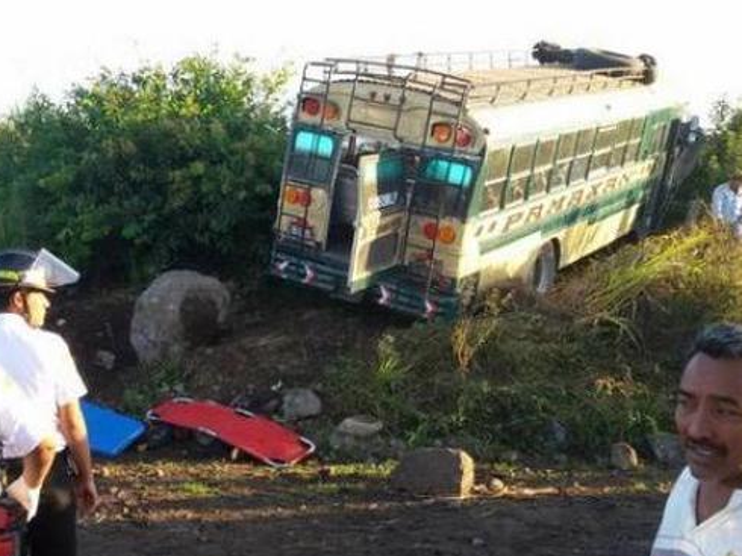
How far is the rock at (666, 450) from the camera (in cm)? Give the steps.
Edge pixels: (666, 432), (666, 466)
Real size ≈ 27.5 cm
Apparent size = 466 − 432 = 34 px
Focal length ≈ 1080 px
Depth = focal length × real size ÷ apparent size = 1080 × 27.5 ÷ 34 = 873.5 cm
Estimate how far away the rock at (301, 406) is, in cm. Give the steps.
Edge pixels: (281, 404), (322, 404)
Real size ≈ 35.6 cm
Apparent size = 322 − 281 = 41 px
Depth = focal length × real size ÷ apparent size = 1080 × 35.6 ÷ 41 = 937.8 cm
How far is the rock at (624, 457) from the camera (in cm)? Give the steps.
Edge pixels: (610, 457), (638, 457)
Real size ≈ 22.3 cm
Apparent size = 638 − 610 = 28 px
Depth = focal length × real size ÷ apparent size = 1080 × 22.3 ÷ 28 = 860.1 cm
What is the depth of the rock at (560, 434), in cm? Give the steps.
Edge pixels: (556, 419), (556, 449)
Real size ≈ 24.7 cm
Apparent size = 449 − 419 = 30 px
Depth = focal length × real size ÷ apparent size = 1080 × 24.7 ÷ 30 = 889.2 cm
